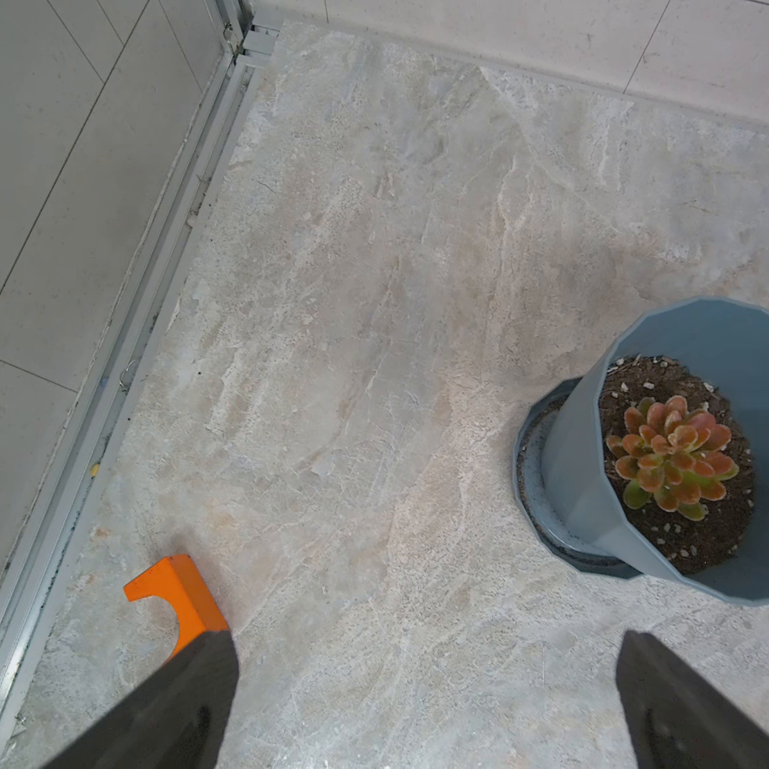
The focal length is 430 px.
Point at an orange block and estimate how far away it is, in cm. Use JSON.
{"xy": [173, 580], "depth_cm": 25.9}
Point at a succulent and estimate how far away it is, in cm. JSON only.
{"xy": [673, 463], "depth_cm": 23.2}
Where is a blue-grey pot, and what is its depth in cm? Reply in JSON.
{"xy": [737, 345], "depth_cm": 24.5}
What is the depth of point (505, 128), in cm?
39.6
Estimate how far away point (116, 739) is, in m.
0.062
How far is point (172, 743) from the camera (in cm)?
7.1
